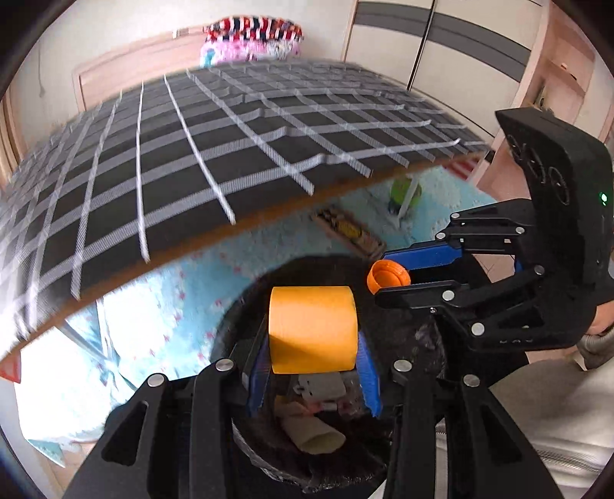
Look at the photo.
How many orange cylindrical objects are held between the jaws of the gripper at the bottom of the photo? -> Just one.
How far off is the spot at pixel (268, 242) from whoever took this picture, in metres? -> 0.422 m
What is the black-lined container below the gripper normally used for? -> It is normally used for holding rubbish.
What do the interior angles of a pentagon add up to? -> The interior angles of a pentagon add up to 540 degrees.
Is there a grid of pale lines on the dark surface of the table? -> Yes, there is.
